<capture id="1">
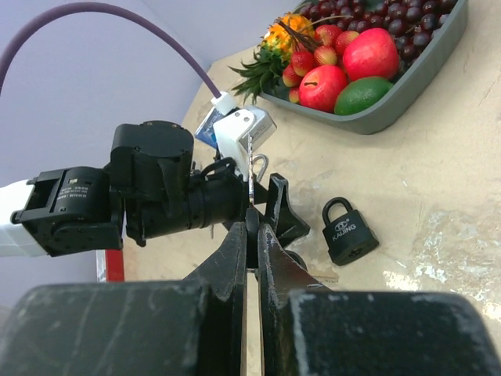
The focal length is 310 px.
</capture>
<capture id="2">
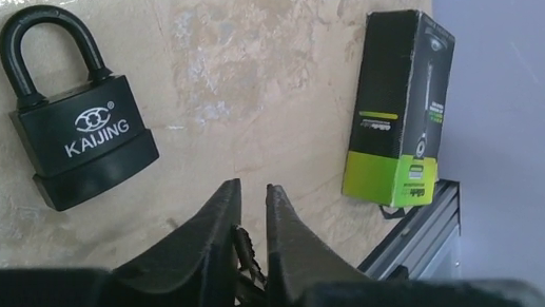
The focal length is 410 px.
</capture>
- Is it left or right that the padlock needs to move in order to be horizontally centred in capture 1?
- Left.
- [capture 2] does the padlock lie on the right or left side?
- Left.
